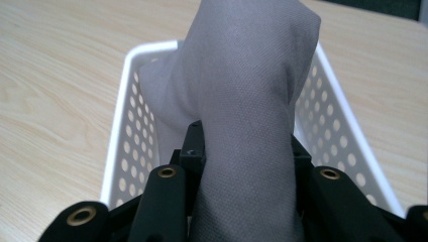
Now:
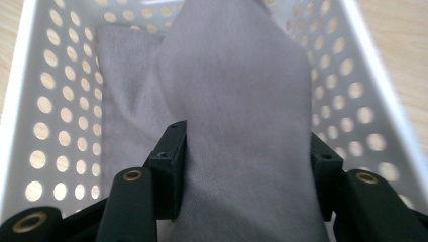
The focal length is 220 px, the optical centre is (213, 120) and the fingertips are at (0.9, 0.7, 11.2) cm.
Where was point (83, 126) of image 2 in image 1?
[142, 163]
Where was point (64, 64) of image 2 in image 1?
[136, 119]
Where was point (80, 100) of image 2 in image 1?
[142, 144]
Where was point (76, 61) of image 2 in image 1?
[142, 117]
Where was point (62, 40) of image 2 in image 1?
[136, 103]
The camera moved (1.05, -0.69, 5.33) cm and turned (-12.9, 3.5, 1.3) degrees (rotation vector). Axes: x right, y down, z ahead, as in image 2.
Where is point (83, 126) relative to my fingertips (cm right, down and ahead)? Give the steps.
Match in image 1: (142, 163)
Lens distortion: small
Without the rotation = (142, 163) rotated by (12.9, -3.5, -1.3) degrees = (129, 115)
Parallax in x = 129 - 83 = 46 px
Pixels from centre = 129 - 213 = -84 px
Depth = (focal length * move right - pixels from centre * move ahead) / parallax = (220 * 1.05 - (-84) * 5.33) / 46 = (231 - (-447.72)) / 46 = 678.72 / 46 = 14.8 cm
Right of the camera = (x - centre x) * depth / focal length = (83 - 213) * 14.8 / 220 = -8.7 cm
Down from the camera = (y - centre y) * depth / focal length = (126 - 120) * 14.8 / 220 = 0.4 cm
From the fingertips = (right, down, depth) - fingertips = (-8.7, 0.4, 14.8) - (0.9, 0.7, 11.2) = (-9.6, -0.3, 3.6) cm
Would the fingertips close on that exact spot? no
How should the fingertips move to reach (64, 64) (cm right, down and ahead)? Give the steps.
Match in image 1: (136, 119)
Lens distortion: small
Without the rotation = (136, 119) rotated by (12.9, -3.5, -1.3) degrees = (118, 70)
Parallax in x = 118 - 64 = 54 px
Pixels from centre = 118 - 213 = -95 px
Depth = (focal length * move right - pixels from centre * move ahead) / parallax = (220 * 1.05 - (-95) * 5.33) / 54 = (231 - (-506.35)) / 54 = 737.35 / 54 = 13.7 cm
Right of the camera = (x - centre x) * depth / focal length = (64 - 213) * 13.7 / 220 = -9.3 cm
Down from the camera = (y - centre y) * depth / focal length = (64 - 120) * 13.7 / 220 = -3.5 cm
From the fingertips = (right, down, depth) - fingertips = (-9.3, -3.5, 13.7) - (0.9, 0.7, 11.2) = (-10.2, -4.2, 2.5) cm
Would the fingertips close on that exact spot? no
